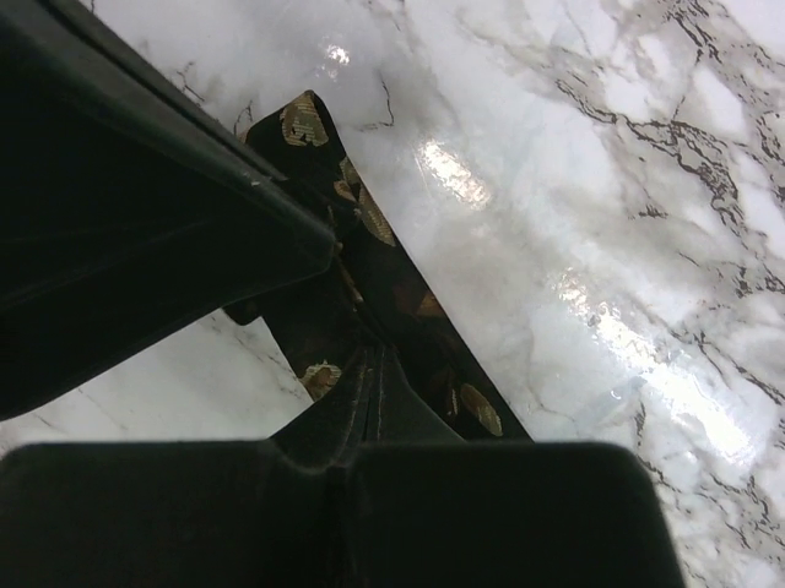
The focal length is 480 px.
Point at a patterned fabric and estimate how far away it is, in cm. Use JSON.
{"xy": [372, 299], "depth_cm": 15.3}
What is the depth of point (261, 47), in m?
0.154
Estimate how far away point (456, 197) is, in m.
0.150
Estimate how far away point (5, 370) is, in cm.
8.0
